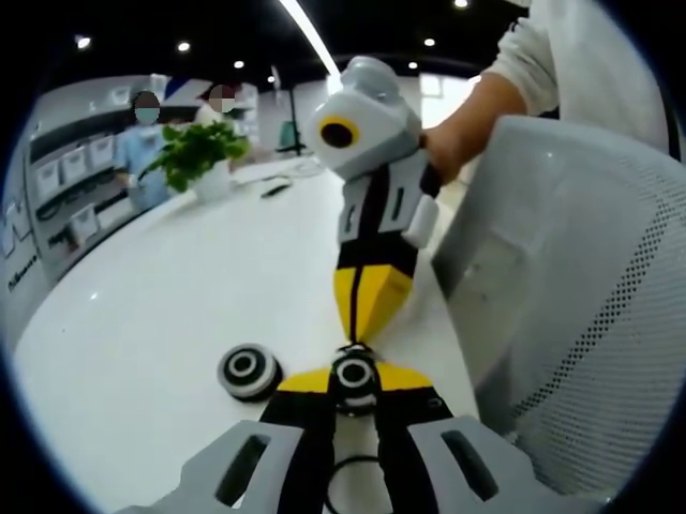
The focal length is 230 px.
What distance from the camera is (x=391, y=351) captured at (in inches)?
6.04

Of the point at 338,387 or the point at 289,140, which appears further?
the point at 289,140

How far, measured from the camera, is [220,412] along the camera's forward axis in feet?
0.359

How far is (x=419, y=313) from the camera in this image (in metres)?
0.184

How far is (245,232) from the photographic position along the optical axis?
1.203ft

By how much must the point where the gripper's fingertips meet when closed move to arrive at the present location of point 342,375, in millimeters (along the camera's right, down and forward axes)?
(-7, 5, 2)

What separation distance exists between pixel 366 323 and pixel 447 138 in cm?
18.6

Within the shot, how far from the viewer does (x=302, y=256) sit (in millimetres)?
279

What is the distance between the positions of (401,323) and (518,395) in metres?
0.110

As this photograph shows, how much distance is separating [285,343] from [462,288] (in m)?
0.178

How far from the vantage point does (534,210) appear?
0.450 ft

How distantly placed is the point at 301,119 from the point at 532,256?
16.938ft

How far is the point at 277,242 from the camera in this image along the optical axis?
32.0cm

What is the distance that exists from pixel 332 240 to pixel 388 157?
174mm

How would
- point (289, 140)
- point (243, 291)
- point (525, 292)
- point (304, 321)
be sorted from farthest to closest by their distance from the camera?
point (289, 140)
point (243, 291)
point (304, 321)
point (525, 292)

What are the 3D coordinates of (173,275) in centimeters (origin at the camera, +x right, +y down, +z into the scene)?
(-25.9, 1.8, 26.1)

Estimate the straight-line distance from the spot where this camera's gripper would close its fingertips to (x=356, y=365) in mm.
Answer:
10

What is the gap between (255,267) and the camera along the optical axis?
264 millimetres

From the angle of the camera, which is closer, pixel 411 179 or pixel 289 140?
pixel 411 179

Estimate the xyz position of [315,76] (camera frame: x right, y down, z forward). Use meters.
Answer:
(-0.733, -4.061, 3.677)

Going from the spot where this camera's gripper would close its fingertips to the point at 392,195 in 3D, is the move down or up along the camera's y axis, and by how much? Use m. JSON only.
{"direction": "up", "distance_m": 0.103}

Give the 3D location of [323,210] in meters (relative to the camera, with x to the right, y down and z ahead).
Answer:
(-0.050, -0.101, 0.425)

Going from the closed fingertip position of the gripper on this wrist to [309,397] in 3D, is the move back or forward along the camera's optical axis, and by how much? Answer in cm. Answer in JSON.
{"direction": "back", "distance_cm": 3.7}

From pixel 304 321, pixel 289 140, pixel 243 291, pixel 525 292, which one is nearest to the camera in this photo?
pixel 525 292

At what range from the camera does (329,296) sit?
21.1cm

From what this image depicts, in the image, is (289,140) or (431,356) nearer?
(431,356)

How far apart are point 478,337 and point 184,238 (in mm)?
522
